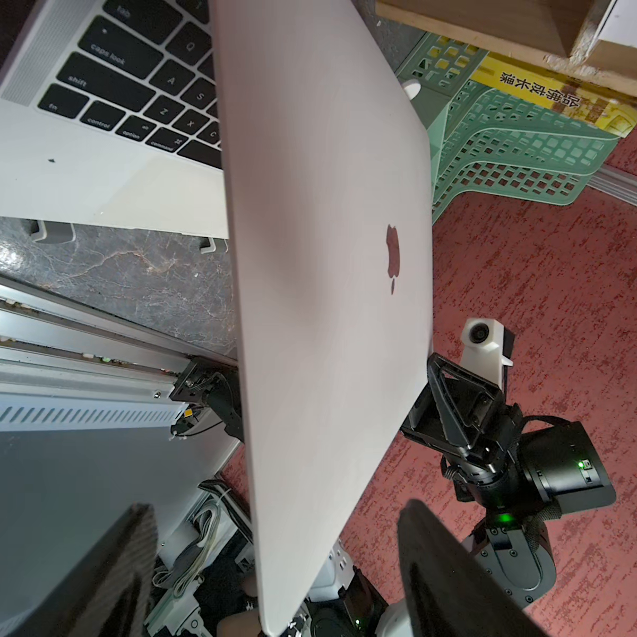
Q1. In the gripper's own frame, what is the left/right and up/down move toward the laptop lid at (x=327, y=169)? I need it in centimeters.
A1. right by 1.9; up by 7.3

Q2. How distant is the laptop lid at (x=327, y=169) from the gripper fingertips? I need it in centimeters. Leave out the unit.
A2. 11.2

